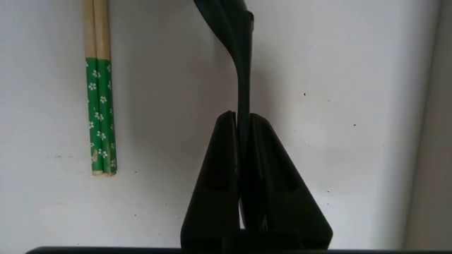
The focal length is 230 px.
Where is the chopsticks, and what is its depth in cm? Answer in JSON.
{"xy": [99, 92], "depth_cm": 14.8}
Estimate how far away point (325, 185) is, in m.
0.18
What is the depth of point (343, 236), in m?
0.18
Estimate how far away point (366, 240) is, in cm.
18.5
